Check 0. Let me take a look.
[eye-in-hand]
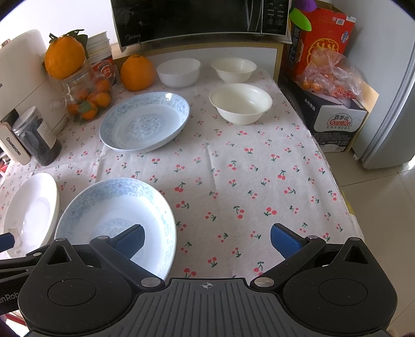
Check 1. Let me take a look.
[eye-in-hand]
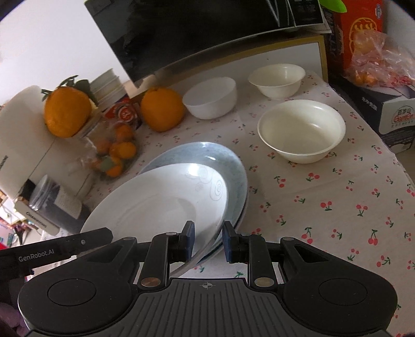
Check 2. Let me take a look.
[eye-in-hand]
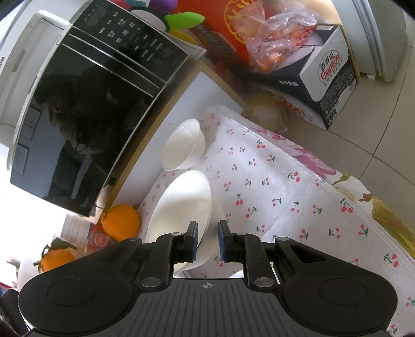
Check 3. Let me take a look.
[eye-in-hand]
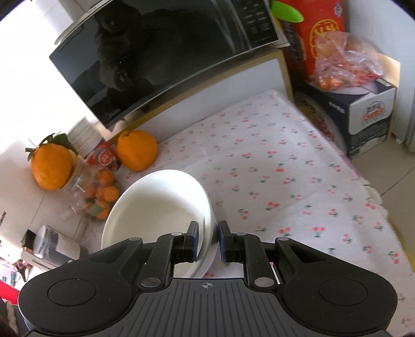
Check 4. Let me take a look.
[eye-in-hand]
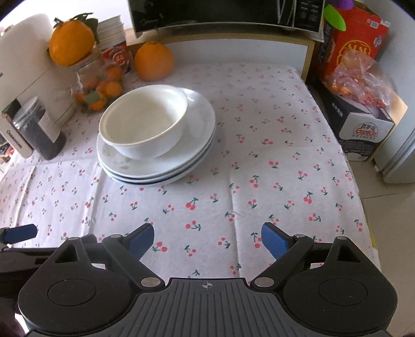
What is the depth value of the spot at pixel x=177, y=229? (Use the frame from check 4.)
Estimated at 0.225 meters.
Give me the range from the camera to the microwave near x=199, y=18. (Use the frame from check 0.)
Around 0.363 meters.
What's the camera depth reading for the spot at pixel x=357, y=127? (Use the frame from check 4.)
Looks like 0.488 meters.
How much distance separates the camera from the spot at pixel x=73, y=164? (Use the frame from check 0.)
Around 0.315 meters.
